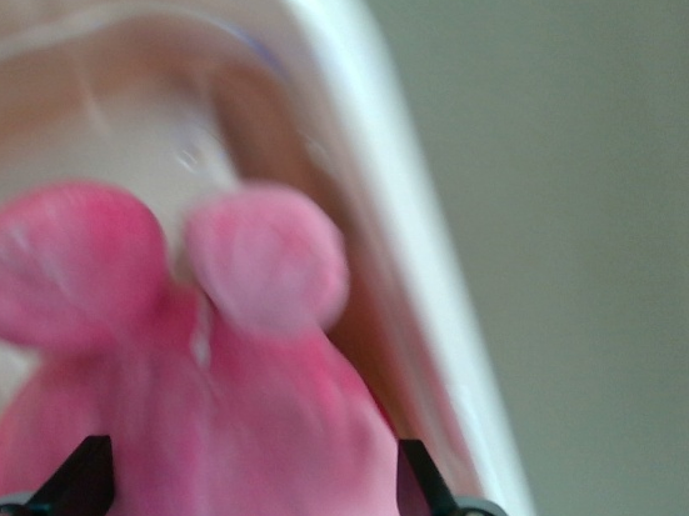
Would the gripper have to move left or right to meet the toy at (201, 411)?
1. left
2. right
1
